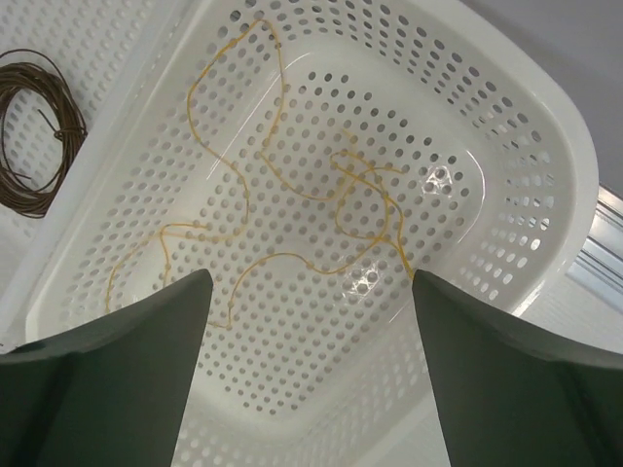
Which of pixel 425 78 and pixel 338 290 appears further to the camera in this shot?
pixel 338 290

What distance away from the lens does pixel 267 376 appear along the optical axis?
322 millimetres

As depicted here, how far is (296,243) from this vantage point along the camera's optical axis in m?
0.303

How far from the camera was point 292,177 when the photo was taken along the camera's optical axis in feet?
0.976

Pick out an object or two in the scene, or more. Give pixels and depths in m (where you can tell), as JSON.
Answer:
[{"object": "coil", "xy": [24, 200], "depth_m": 0.352}, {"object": "yellow cable", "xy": [282, 255]}]

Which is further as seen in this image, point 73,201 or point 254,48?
point 254,48

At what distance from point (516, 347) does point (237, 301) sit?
0.880 feet

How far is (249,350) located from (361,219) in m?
0.147

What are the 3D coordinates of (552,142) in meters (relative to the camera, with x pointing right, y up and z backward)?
(0.116, 0.045, -0.183)

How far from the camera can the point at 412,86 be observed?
0.267 metres

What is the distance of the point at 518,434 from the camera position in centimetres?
7.4

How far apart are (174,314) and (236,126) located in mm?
219

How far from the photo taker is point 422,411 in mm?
209

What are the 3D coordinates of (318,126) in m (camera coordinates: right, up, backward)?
(0.005, 0.082, -0.289)

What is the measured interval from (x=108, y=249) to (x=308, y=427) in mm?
213

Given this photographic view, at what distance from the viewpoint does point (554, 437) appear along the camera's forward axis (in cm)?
6.5

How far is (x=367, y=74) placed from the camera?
0.277 meters

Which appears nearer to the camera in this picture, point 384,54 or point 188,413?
point 384,54
